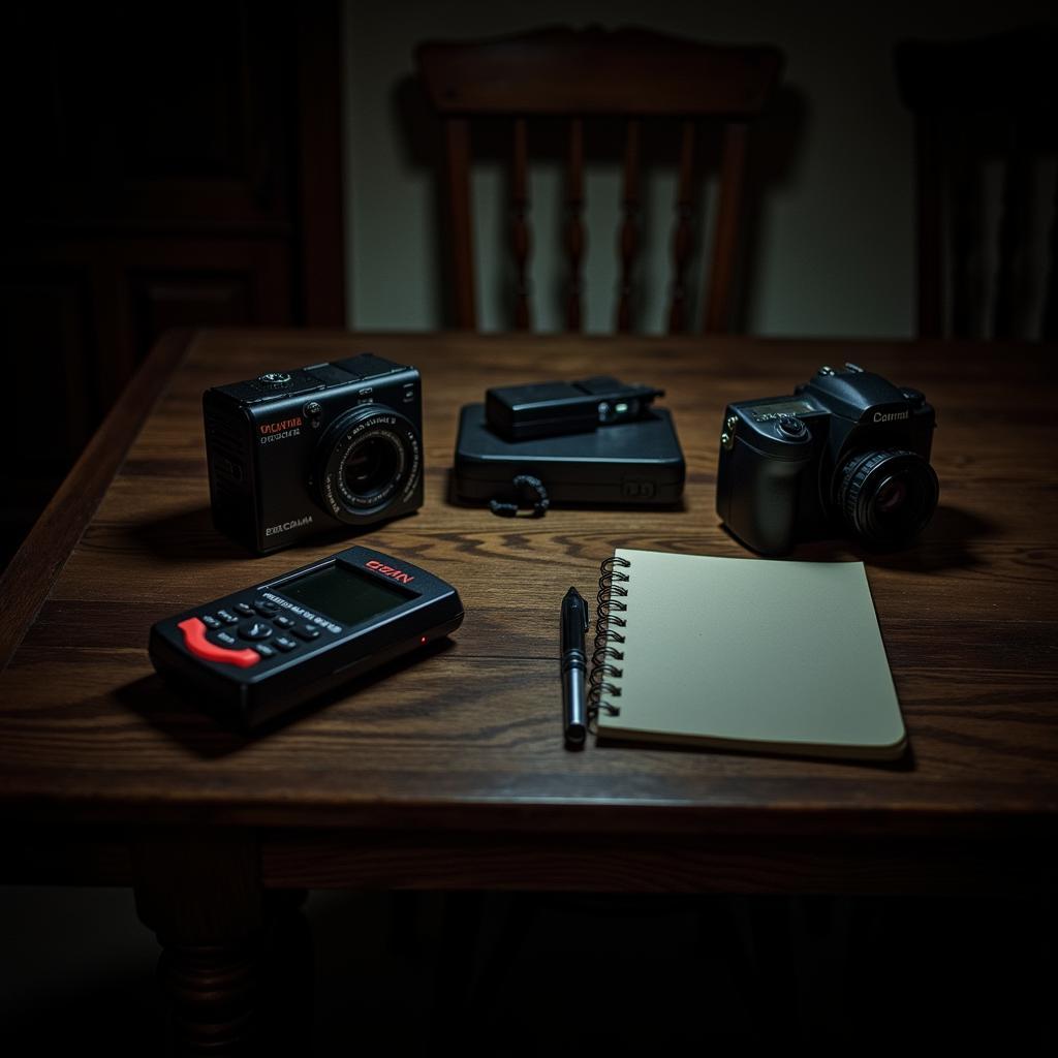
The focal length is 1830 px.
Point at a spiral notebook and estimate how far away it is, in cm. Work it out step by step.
Location: (742, 655)
Endpoints: (596, 629), (891, 684)
Size in the image = √((891 - 596)² + (684 - 629)²) = 300 px
Real size ≈ 14.9 cm
Distance = focal length × real size / size in the image = 1830 × 14.9 / 300 = 90.9 cm
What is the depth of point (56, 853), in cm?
85.5
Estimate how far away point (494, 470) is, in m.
1.084
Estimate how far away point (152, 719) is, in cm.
85.6
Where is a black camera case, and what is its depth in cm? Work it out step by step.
Location: (572, 464)
Endpoints: (456, 461), (685, 464)
Size in the image = √((685 - 456)² + (464 - 461)²) = 229 px
Real size ≈ 13.6 cm
Distance = focal length × real size / size in the image = 1830 × 13.6 / 229 = 108.7 cm
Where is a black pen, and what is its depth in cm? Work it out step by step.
Location: (573, 666)
Endpoints: (571, 588), (576, 747)
Size in the image = √((576 - 571)² + (747 - 588)²) = 159 px
Real size ≈ 7.7 cm
Distance = focal length × real size / size in the image = 1830 × 7.7 / 159 = 88.6 cm
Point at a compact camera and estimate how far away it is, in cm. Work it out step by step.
Location: (829, 464)
Endpoints: (716, 483), (930, 444)
Size in the image = √((930 - 716)² + (483 - 444)²) = 218 px
Real size ≈ 12.1 cm
Distance = focal length × real size / size in the image = 1830 × 12.1 / 218 = 101.6 cm
